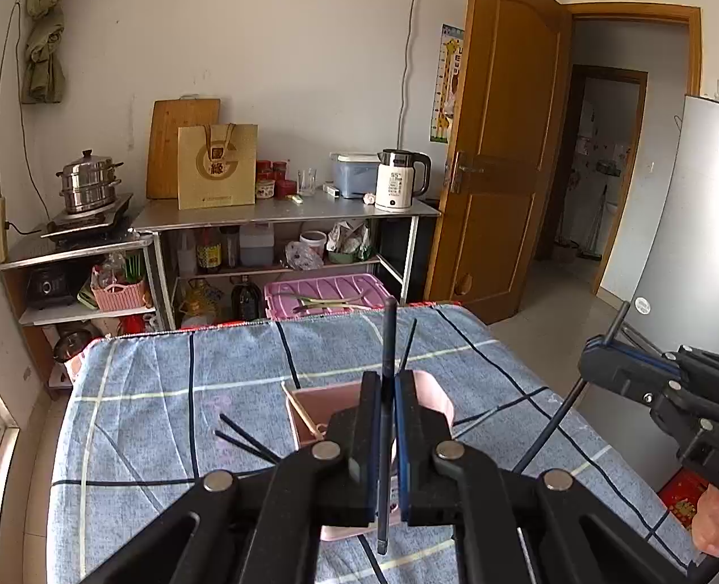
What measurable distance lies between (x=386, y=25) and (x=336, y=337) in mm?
1554

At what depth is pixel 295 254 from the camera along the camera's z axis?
159.6cm

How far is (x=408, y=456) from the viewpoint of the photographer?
77mm

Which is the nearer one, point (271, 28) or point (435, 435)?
point (435, 435)

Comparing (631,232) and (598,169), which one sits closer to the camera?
(631,232)

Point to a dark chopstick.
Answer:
(388, 355)

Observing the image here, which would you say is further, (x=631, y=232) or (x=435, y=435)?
(x=631, y=232)

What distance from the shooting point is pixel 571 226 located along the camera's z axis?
3.231 m

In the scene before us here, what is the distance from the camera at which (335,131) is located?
4.992 ft

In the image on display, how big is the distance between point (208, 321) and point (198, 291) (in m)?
0.151

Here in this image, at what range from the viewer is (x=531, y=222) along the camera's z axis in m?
1.765

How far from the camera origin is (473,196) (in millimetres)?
1457

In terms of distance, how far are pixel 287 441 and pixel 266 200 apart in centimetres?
114.9

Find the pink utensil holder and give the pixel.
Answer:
(436, 400)

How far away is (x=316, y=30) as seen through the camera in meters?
1.257

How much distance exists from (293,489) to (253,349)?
52.1 cm

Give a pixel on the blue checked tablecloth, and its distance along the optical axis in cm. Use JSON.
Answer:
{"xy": [135, 440], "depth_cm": 36.3}

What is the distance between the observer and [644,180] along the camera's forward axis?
1935 mm

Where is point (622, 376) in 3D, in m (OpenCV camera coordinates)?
(0.114, 0.037, 0.118)

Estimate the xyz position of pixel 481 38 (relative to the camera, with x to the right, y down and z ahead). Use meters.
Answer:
(0.475, -1.035, 1.086)
